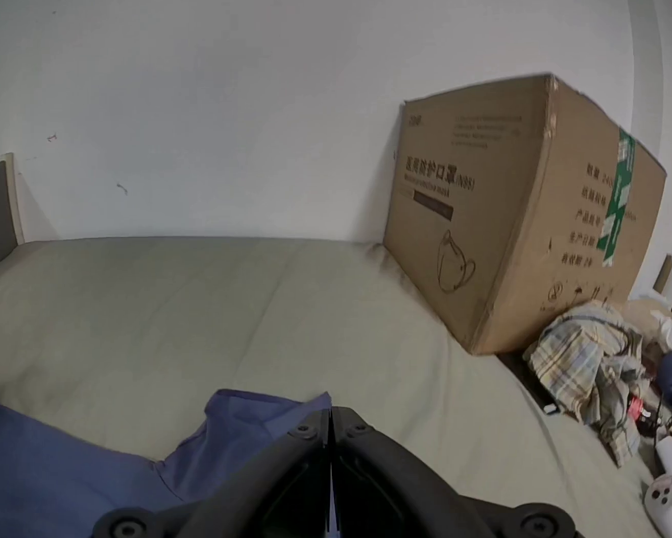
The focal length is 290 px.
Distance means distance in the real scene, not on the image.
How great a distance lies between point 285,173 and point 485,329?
0.725 meters

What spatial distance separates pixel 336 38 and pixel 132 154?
0.748 m

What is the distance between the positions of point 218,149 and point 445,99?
0.664 meters

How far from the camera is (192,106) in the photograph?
0.743 meters

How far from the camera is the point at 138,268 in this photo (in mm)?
633

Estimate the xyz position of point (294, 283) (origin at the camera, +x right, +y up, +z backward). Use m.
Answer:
(-0.095, -0.033, -0.656)

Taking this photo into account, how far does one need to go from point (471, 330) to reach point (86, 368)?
0.658 meters

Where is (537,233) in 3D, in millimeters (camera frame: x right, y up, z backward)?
(319, 61, -387)

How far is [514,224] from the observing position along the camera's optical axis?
1.305ft

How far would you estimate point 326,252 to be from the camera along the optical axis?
2.839ft

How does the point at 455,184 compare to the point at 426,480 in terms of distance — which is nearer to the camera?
the point at 426,480

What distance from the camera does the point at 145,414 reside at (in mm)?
282

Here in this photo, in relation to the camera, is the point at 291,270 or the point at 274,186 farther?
the point at 274,186

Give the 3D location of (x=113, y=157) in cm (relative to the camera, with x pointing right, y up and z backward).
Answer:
(-74.5, 38.8, -74.7)

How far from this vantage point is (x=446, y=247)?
1.969 feet

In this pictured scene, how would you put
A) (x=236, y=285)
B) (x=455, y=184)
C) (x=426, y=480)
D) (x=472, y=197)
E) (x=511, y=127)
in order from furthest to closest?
(x=236, y=285)
(x=455, y=184)
(x=472, y=197)
(x=511, y=127)
(x=426, y=480)

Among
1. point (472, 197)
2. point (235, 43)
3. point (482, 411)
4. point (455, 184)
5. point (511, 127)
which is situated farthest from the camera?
point (235, 43)

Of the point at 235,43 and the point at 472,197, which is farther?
the point at 235,43

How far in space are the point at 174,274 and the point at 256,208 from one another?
0.377 m

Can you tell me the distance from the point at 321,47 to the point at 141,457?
1.033 metres

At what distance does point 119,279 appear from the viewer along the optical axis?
57.2 centimetres

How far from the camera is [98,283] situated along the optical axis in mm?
541

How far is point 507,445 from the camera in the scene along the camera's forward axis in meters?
0.294
